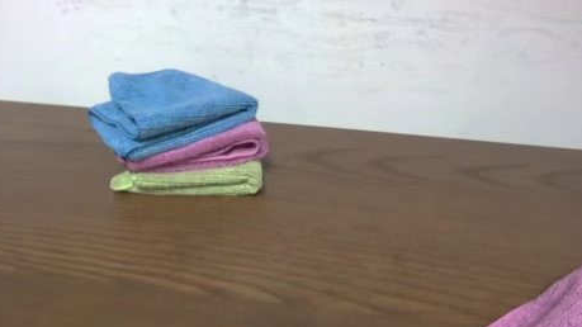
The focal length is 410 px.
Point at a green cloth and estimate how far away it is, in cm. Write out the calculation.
Position in the image: (235, 180)
Edge pixels: (113, 189), (261, 177)
Apparent span = √((261 − 113)² + (189 − 177)²) = 148 px
Actual span ≈ 15.4 cm
Distance from the camera = focal length × actual span ÷ apparent span = 410 × 15.4 ÷ 148 = 42.7 cm
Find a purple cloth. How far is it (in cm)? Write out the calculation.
Position in the image: (235, 147)
Edge pixels: (149, 172), (265, 137)
Apparent span = √((265 − 149)² + (172 − 137)²) = 121 px
Actual span ≈ 12.6 cm
Distance from the camera = focal length × actual span ÷ apparent span = 410 × 12.6 ÷ 121 = 42.7 cm
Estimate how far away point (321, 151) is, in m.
0.54
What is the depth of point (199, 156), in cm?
43.4
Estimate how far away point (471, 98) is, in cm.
58.6
